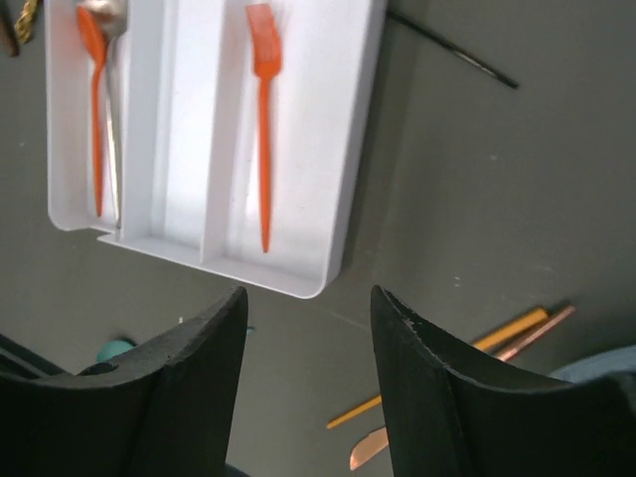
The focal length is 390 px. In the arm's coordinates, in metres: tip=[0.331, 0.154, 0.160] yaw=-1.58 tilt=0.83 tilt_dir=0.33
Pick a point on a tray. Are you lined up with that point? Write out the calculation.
Tray: pixel (189, 81)
Where the gripper would land if lowered straight down: (378, 251)
Gap right in the image ≈ -0.154 m
Gap up in the image ≈ 0.133 m
Image right, in the arm's axes = (cos(yaw), sin(yaw)) = (cos(-1.58), sin(-1.58)) = (-0.009, -1.000)
Image up, in the arm's axes = (-sin(yaw), cos(yaw)) = (1.000, -0.009)
Move = gap right × image right + gap up × image up = -0.154 × (-0.009, -1.000) + 0.133 × (1.000, -0.009) = (0.134, 0.153) m
Target = tip + move = (0.331, 0.154) + (0.134, 0.153) = (0.465, 0.307) m
Distance to move = √(0.134² + 0.153²) = 0.203 m
Lined up (within 0.02 m)? 0.203 ≥ 0.02, so no
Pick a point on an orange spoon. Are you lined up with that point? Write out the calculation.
Orange spoon: pixel (93, 40)
Where the gripper would land if lowered straight down: (378, 251)
Gap right in the image ≈ -0.229 m
Gap up in the image ≈ 0.166 m
Image right, in the arm's axes = (cos(yaw), sin(yaw)) = (cos(-1.58), sin(-1.58)) = (-0.009, -1.000)
Image up, in the arm's axes = (-sin(yaw), cos(yaw)) = (1.000, -0.009)
Move = gap right × image right + gap up × image up = -0.229 × (-0.009, -1.000) + 0.166 × (1.000, -0.009) = (0.168, 0.228) m
Target = tip + move = (0.331, 0.154) + (0.168, 0.228) = (0.499, 0.382) m
Distance to move = √(0.168² + 0.228²) = 0.283 m
Lined up (within 0.02 m)? 0.283 ≥ 0.02, so no
